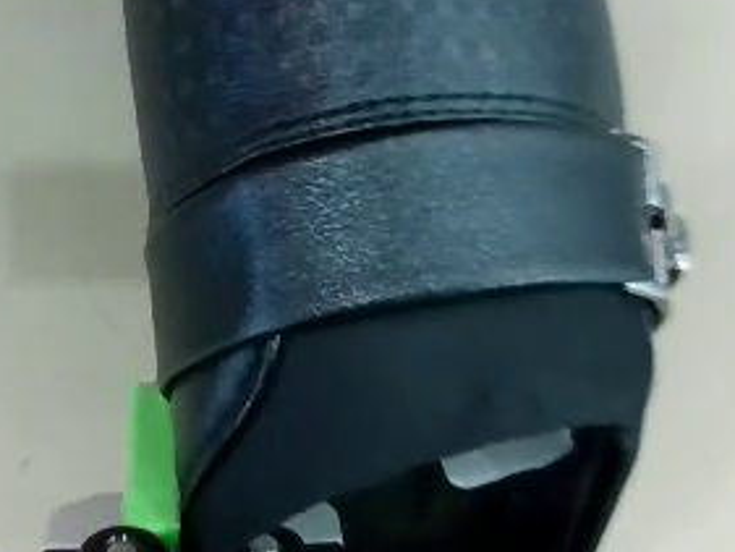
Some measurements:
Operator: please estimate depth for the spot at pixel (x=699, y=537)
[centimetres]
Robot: Approx. 30 cm
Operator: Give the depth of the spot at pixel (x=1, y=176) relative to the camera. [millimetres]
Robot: Approx. 206 mm
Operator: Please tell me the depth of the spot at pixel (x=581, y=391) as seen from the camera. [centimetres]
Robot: Approx. 11 cm
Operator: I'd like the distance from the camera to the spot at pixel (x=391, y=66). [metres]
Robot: Approx. 0.11 m
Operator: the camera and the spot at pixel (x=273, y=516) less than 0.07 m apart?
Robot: No
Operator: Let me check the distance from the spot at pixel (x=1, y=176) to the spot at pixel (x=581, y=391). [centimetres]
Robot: Approx. 15 cm
